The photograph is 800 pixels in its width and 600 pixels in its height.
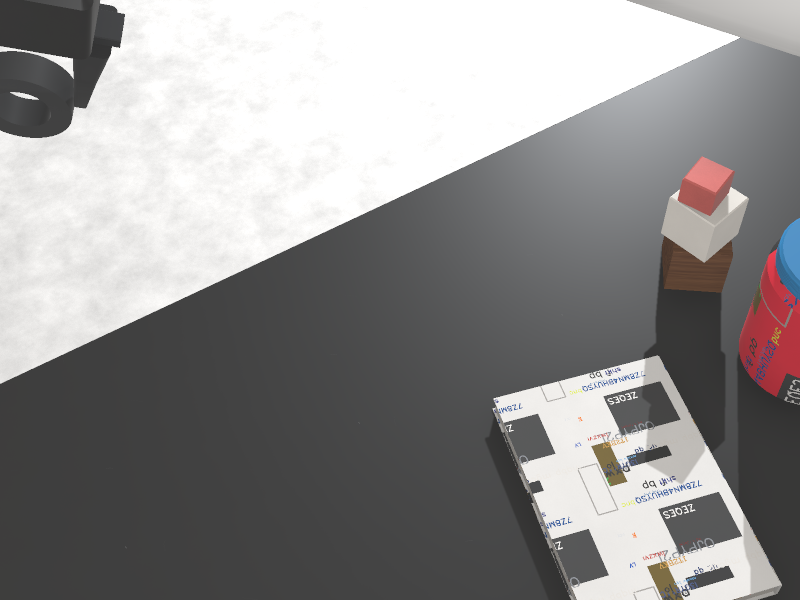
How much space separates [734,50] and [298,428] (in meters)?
0.551

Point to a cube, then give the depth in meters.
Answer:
(702, 226), 0.821 meters

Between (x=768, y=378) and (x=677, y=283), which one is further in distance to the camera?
(x=677, y=283)

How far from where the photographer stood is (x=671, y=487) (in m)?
0.763

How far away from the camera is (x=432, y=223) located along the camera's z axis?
0.931 meters

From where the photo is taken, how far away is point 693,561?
28.75 inches

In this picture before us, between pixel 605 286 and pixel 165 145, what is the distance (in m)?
1.343

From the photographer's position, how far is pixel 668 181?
95.5cm

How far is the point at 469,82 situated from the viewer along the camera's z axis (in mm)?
2160

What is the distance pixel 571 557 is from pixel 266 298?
309 millimetres

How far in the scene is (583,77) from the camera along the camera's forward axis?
2163 mm

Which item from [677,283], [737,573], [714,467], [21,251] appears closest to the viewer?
[737,573]

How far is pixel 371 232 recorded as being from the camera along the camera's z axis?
0.926 meters

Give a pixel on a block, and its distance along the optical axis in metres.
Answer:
(705, 186), 0.803 metres

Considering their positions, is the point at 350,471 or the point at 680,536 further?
the point at 350,471

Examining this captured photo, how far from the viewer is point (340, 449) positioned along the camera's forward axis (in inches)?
31.57

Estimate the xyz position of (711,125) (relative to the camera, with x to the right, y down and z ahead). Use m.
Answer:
(0.269, -0.151, 0.996)

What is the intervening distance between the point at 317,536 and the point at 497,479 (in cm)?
12.8

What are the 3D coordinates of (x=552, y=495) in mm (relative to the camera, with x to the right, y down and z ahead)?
(101, 129, 761)
